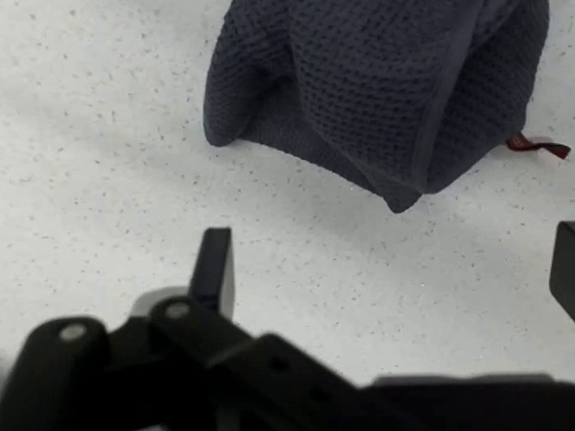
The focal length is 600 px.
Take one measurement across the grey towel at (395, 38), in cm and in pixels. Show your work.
Physical size ≈ 13.2 cm
Opposite edges: (227, 11), (538, 62)
Apparent size = √((538 − 227)² + (62 − 11)²) = 315 px
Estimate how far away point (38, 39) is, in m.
0.301
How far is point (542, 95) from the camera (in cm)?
31.1
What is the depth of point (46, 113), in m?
0.325
